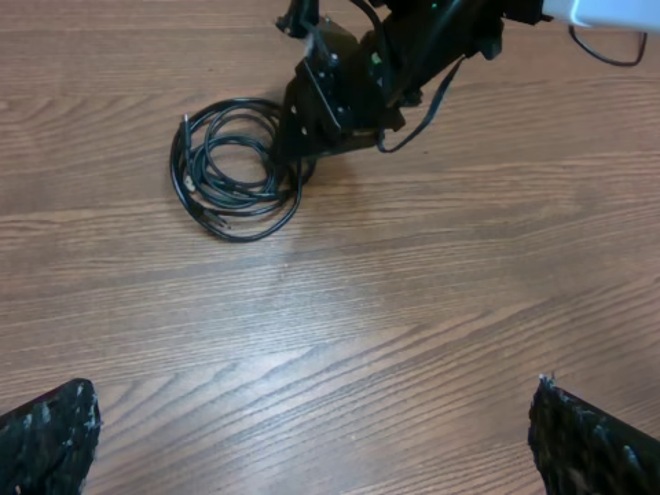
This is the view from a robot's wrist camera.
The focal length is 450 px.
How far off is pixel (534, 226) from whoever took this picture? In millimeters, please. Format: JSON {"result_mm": 506}
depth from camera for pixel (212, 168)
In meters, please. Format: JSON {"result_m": 0.431}
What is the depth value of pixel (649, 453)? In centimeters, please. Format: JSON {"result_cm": 6.6}
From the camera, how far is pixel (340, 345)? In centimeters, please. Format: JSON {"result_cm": 40.5}
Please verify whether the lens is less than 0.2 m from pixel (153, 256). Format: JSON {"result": false}
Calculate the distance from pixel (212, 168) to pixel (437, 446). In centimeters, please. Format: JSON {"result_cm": 32.8}
